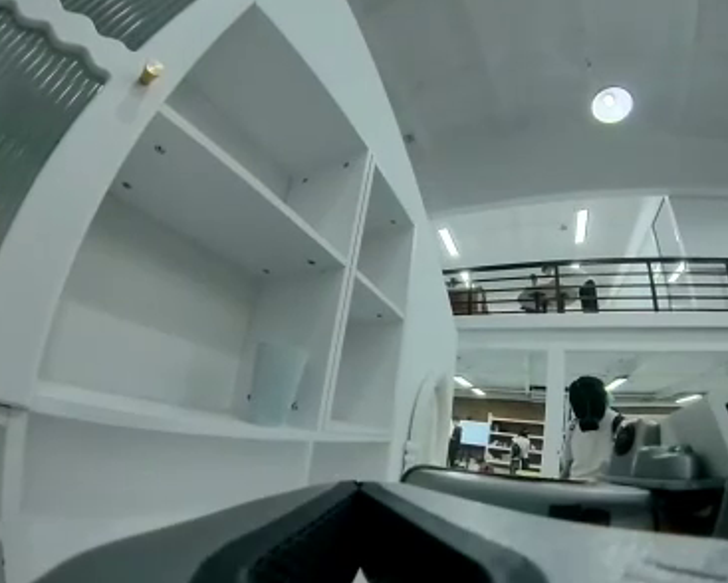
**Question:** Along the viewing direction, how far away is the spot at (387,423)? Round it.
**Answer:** Roughly 0.7 m.

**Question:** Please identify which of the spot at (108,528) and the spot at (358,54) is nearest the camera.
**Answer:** The spot at (108,528).

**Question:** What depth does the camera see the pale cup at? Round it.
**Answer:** Roughly 0.4 m.

